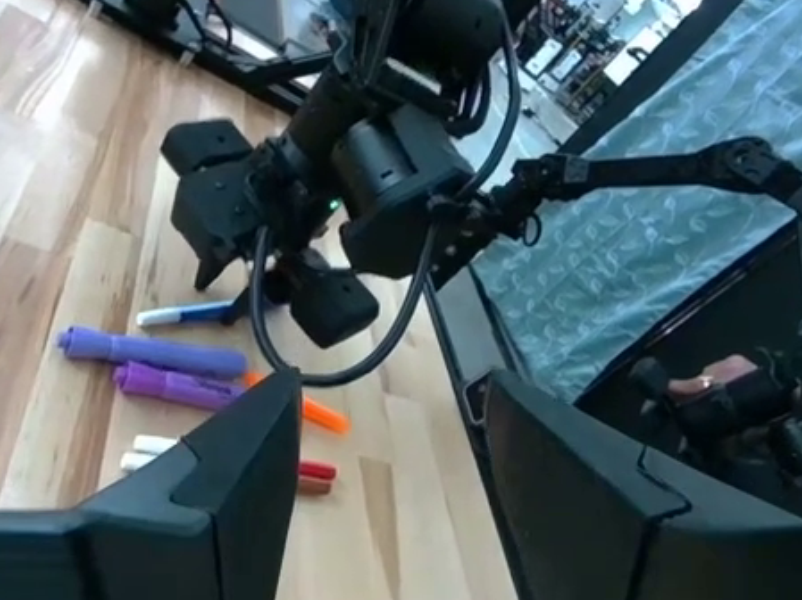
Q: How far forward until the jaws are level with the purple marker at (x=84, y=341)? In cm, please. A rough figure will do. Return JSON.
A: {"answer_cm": 22}
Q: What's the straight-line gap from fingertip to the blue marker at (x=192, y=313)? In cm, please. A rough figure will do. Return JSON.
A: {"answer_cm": 33}
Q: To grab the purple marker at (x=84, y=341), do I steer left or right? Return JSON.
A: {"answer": "left"}
